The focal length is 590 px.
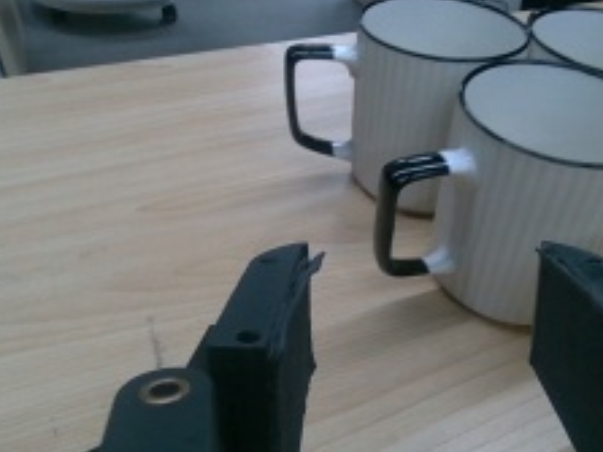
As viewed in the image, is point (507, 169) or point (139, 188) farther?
point (139, 188)

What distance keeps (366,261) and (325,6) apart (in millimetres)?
1955

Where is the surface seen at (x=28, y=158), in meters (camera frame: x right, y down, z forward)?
(-0.161, -0.040, 0.370)

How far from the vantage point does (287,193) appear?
34.5 cm

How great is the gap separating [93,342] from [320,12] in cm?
195.7

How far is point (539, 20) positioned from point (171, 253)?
9.17 inches

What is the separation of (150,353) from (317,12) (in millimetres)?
1960

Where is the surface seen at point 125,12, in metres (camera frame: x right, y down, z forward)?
(-0.531, -0.652, 1.897)

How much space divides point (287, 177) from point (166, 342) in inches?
5.29

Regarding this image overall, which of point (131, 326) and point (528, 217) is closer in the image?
point (528, 217)

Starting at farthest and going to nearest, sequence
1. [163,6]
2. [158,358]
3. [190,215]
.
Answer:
[163,6] → [190,215] → [158,358]

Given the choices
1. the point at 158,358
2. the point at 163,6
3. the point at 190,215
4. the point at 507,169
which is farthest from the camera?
the point at 163,6

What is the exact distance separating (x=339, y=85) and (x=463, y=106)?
0.226 m

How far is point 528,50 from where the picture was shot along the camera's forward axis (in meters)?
0.290

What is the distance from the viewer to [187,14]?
6.555 ft

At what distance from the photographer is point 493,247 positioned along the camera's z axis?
240mm

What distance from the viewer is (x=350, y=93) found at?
43.9 cm

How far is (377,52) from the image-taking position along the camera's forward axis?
0.283 meters

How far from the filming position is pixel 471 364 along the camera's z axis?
0.829 feet

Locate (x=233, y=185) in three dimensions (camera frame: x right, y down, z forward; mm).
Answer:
(-38, -23, 351)

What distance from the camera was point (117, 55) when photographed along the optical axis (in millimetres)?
1766

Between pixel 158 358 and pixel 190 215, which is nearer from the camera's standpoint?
pixel 158 358

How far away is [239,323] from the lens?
0.250 ft
